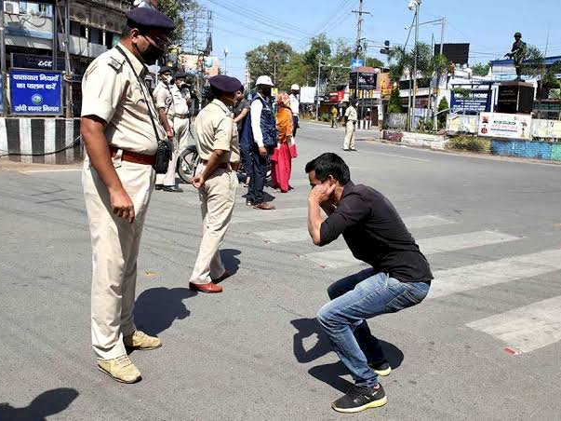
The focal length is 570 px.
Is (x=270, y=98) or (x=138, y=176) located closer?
(x=138, y=176)

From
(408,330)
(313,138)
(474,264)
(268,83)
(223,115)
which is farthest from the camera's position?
(313,138)

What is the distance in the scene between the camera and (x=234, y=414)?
3.09 metres

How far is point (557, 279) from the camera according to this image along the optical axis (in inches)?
230

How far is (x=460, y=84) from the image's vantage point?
2016 inches

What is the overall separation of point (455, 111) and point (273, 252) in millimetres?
37140

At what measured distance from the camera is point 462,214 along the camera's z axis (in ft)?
30.1

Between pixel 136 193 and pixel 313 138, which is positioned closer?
pixel 136 193

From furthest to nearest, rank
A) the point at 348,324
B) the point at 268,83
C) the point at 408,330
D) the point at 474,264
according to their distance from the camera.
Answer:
the point at 268,83, the point at 474,264, the point at 408,330, the point at 348,324

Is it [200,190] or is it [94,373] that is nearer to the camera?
[94,373]

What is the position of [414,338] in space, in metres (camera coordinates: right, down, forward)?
(0.99, 0.95, 4.24)

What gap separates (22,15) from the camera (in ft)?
101

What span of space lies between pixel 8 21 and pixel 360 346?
32.4 meters

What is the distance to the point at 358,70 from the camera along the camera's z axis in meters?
53.7

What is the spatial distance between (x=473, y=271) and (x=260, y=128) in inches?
167

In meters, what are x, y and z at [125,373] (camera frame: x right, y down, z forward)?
(-0.91, 0.95, 3.37)

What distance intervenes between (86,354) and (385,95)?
2661 inches

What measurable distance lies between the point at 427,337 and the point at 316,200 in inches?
64.3

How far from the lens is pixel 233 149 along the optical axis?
5420 millimetres

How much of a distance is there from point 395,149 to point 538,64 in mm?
14918

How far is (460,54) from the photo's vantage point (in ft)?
233

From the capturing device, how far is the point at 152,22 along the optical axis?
132 inches

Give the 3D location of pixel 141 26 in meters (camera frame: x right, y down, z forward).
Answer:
(-0.81, -1.07, 3.36)
